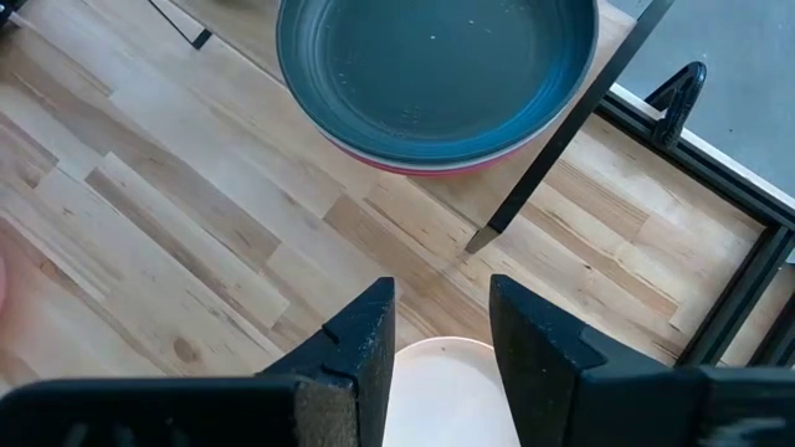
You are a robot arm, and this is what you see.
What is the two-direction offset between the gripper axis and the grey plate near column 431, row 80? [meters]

0.006 meters right and 0.052 meters up

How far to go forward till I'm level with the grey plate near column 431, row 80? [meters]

0.180 meters

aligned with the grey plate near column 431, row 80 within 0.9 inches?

no

